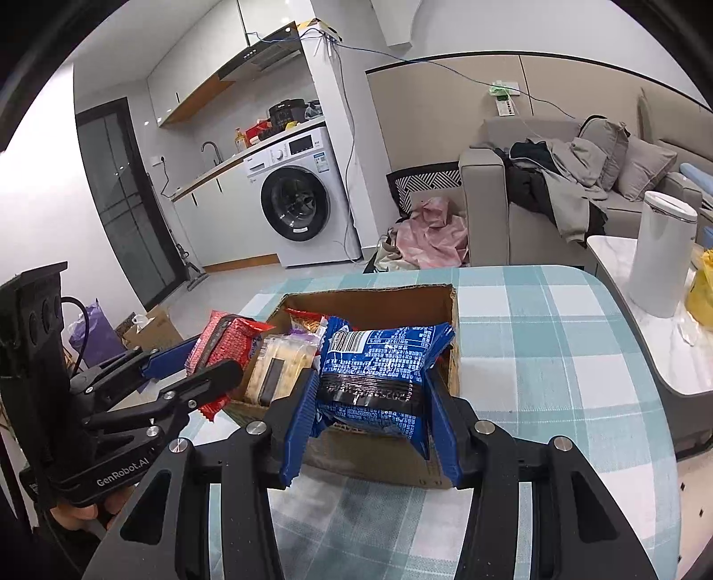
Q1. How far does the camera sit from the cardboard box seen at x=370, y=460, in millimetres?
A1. Approximately 185 millimetres.

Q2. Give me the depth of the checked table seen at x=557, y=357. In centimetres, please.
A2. Estimated at 28 centimetres.

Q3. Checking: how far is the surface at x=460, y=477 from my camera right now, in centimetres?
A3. It's roughly 6 centimetres from the lens.

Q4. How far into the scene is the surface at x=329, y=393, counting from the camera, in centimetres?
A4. I'd estimate 12 centimetres.

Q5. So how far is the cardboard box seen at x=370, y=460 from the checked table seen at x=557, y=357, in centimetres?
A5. Somewhere around 26 centimetres.

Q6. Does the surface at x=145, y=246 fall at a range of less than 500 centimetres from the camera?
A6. yes

